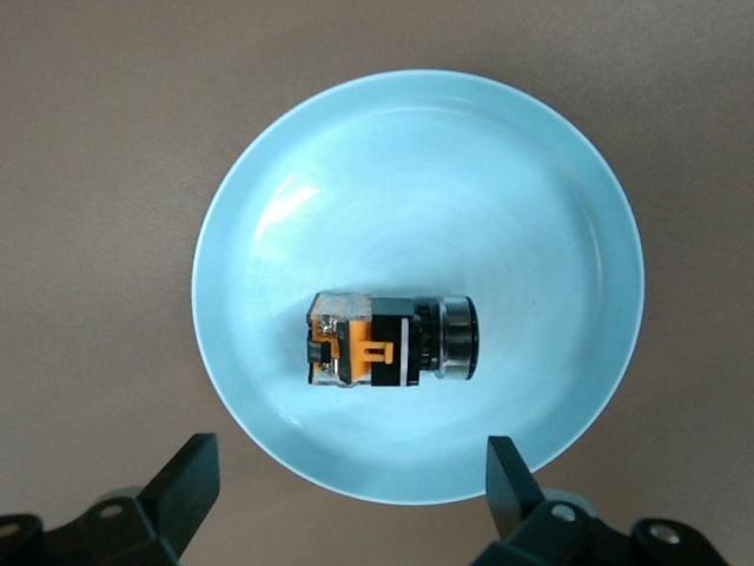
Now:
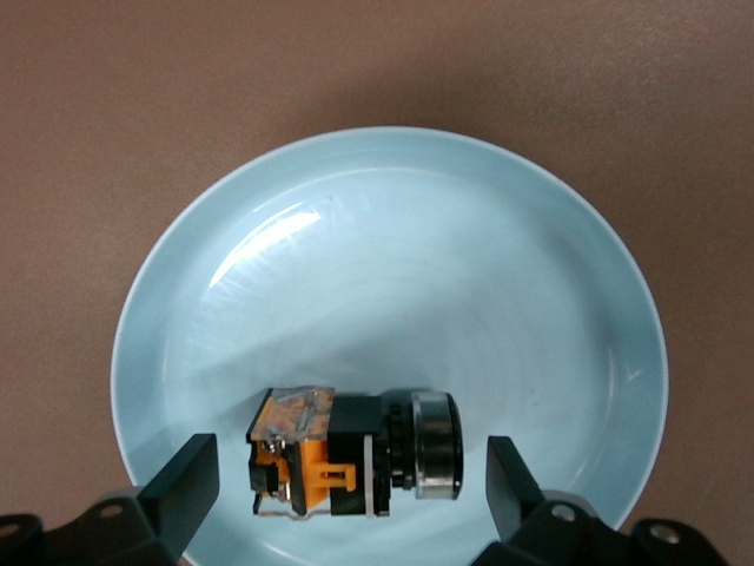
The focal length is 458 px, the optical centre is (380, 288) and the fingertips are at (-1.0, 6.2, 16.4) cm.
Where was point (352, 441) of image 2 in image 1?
[391, 323]
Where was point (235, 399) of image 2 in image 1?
[287, 301]
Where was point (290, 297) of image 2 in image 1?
[337, 215]
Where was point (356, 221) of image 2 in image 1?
[395, 152]
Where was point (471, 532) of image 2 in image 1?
[479, 423]
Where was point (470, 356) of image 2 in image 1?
[484, 271]
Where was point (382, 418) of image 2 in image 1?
[414, 309]
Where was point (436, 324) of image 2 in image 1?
[457, 243]
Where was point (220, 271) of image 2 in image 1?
[281, 192]
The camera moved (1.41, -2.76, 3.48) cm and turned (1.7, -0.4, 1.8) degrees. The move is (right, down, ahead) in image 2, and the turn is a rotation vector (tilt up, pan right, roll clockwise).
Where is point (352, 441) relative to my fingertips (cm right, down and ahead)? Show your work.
Same point in image 1: (391, 323)
Lens distortion: small
Without the rotation = (391, 323) rotated by (-1.7, 0.4, -1.8) degrees = (396, 336)
Disparity in y = 336 - 441 = -105 px
Pixels from centre = 336 - 288 = 48 px
Depth = (focal length * move down - pixels from centre * move ahead) / disparity = (458 * (-2.76) - 48 * 3.48) / (-105) = (-1264.08 - 167.04) / (-105) = -1431.12 / (-105) = 13.6 cm
Right of the camera = (x - centre x) * depth / focal length = (352 - 380) * 13.6 / 458 = -0.8 cm
Down from the camera = (y - centre y) * depth / focal length = (441 - 288) * 13.6 / 458 = 4.5 cm
From the fingertips = (right, down, depth) - fingertips = (-0.8, 4.5, 13.6) - (-1.0, 6.2, 16.4) = (0.2, -1.7, -2.8) cm
If I closed now, would that point be between the fingertips? no
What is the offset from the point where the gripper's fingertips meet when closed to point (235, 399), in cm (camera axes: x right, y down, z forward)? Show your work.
Same point in image 1: (287, 301)
Lens distortion: small
Without the rotation = (287, 301) rotated by (-1.7, 0.4, -1.8) degrees = (291, 317)
Disparity in y = 317 - 399 = -82 px
Pixels from centre = 317 - 288 = 29 px
Depth = (focal length * move down - pixels from centre * move ahead) / disparity = (458 * (-2.76) - 29 * 3.48) / (-82) = (-1264.08 - 100.92) / (-82) = -1365 / (-82) = 16.6 cm
Right of the camera = (x - centre x) * depth / focal length = (235 - 380) * 16.6 / 458 = -5.3 cm
Down from the camera = (y - centre y) * depth / focal length = (399 - 288) * 16.6 / 458 = 4.0 cm
From the fingertips = (right, down, depth) - fingertips = (-5.3, 4.0, 16.6) - (-1.0, 6.2, 16.4) = (-4.3, -2.2, 0.2) cm
If I closed now, would that point be between the fingertips? no
